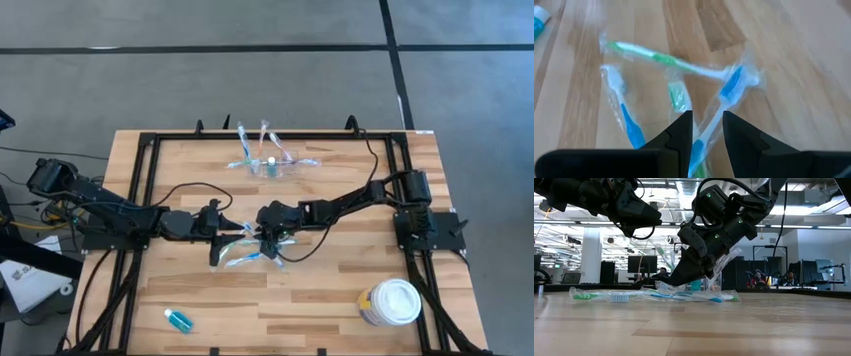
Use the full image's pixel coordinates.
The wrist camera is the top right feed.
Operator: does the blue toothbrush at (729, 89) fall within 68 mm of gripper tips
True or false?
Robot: true
